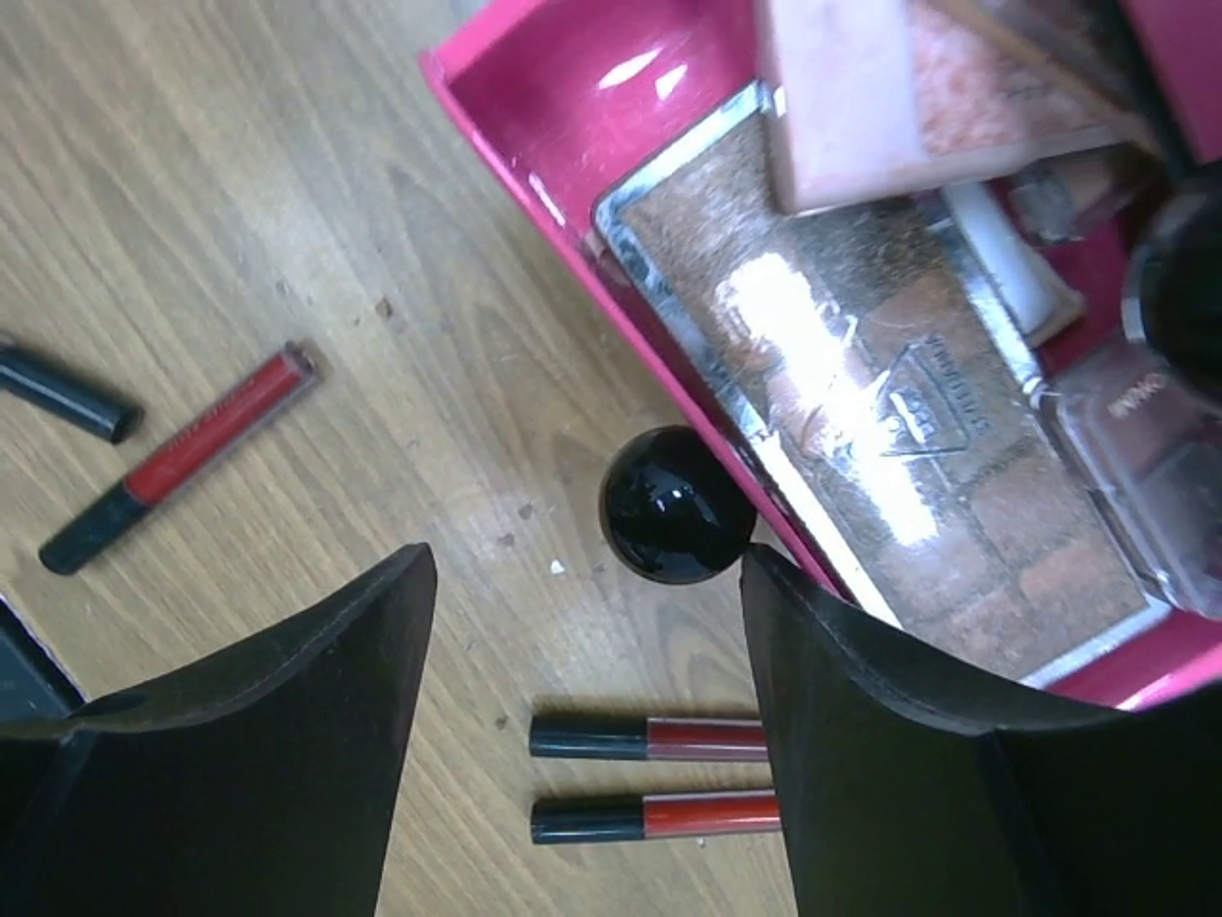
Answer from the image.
how wide would u say the shiny black knob at pixel [676, 516] is
I need it in millimetres.
Answer:
Looks like 26 millimetres.
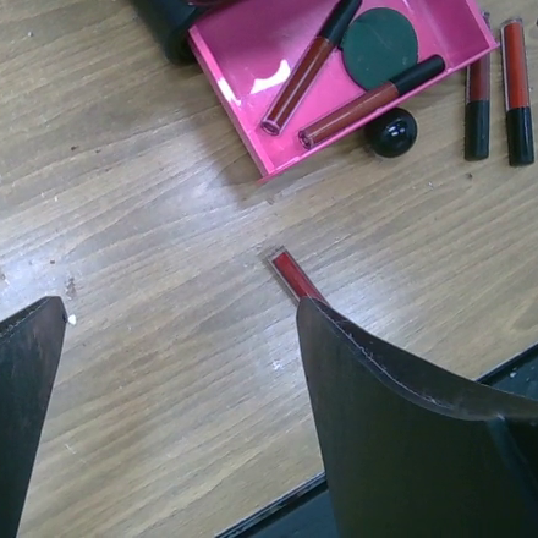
how wide would u say the round dark green compact is
I need it in millimetres.
Answer:
Looks like 51 millimetres.
